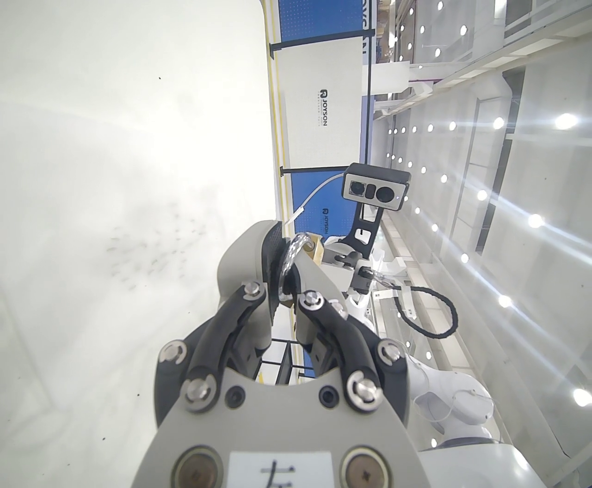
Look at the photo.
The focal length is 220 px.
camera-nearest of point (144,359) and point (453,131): point (144,359)
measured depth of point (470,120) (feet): 13.6
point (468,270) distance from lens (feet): 14.9
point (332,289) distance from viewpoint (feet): 0.3
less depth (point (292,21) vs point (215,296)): point (215,296)
